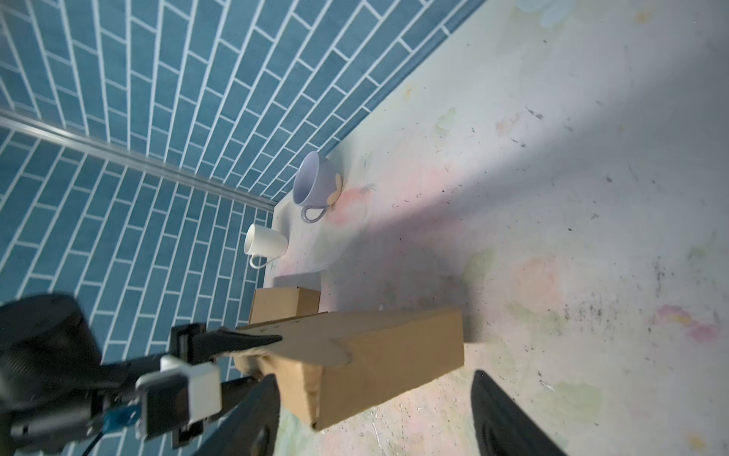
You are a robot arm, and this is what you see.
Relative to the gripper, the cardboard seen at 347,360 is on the left.
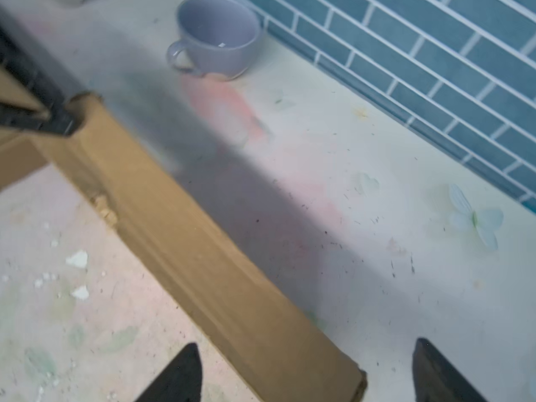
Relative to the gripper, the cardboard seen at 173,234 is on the left.
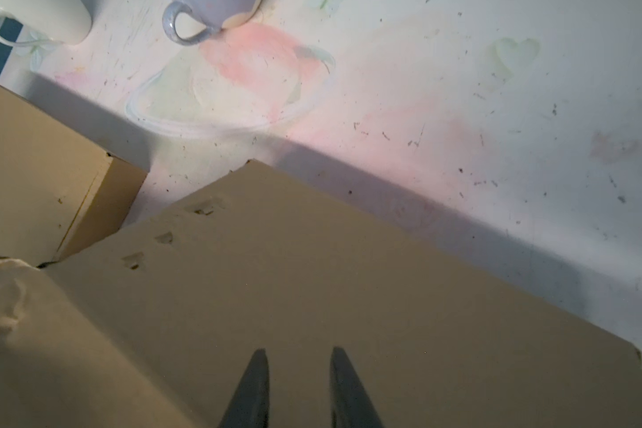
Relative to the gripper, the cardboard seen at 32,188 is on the left.
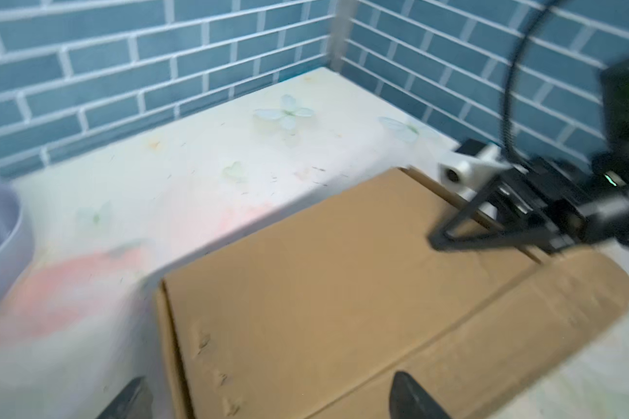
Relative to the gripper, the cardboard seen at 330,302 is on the right.
